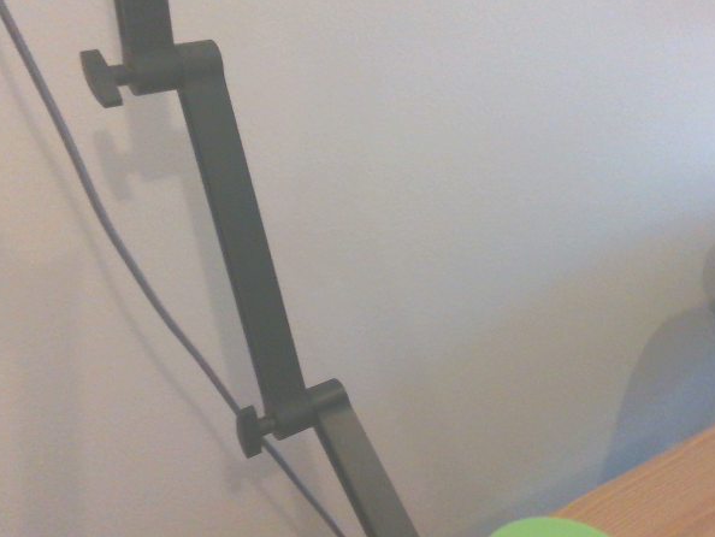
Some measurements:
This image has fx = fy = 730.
From where this photo was taken, how far away is point (259, 332) (millimeters)?
Answer: ~456 mm
Compute the depth of point (627, 188) in camera coordinates. [millimeters]
Answer: ~793 mm
Please report the distance between the lens and point (185, 225). [millimeters]
Answer: ~545 mm
Find the distance between point (619, 446) and the camera. [millimeters]
Answer: ~947 mm
how far away is point (708, 476) from the camera in this shot
[millimeters]
Answer: ~436 mm
